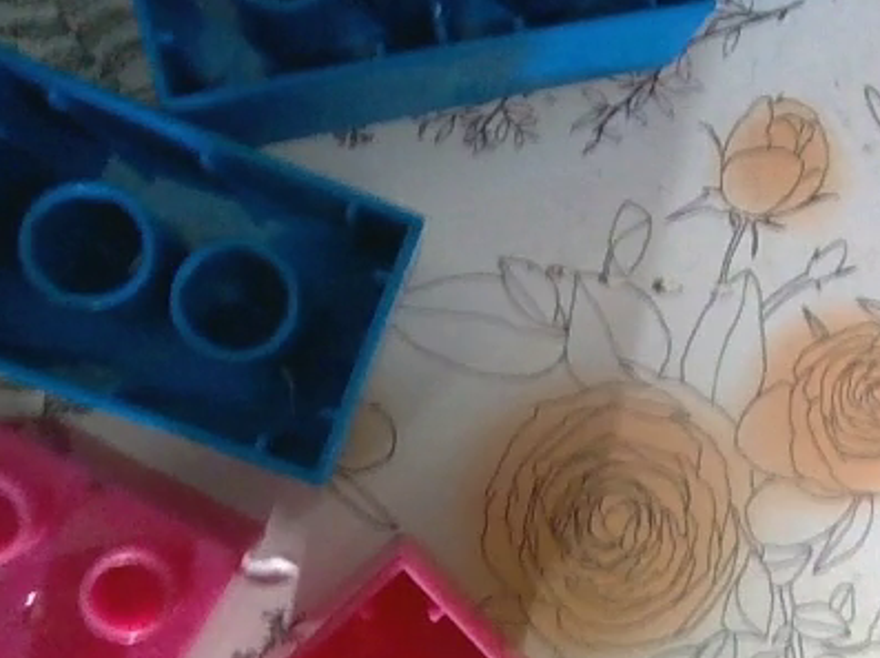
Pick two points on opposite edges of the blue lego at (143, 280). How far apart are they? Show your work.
True size ≈ 3.1 cm
Opposite edges: (93, 406), (204, 131)
Size in the image = √((204 − 93)² + (406 − 131)²) = 297 px
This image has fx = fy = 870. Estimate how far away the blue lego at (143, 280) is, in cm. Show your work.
Depth = focal length × true size / size in the image = 870 × 3.1 / 297 = 9.1 cm
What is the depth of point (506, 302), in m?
0.120
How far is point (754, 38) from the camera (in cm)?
12.6
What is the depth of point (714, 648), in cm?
12.6
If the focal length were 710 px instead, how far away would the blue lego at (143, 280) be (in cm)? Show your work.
Depth = focal length × true size / size in the image = 710 × 3.1 / 297 = 7.4 cm
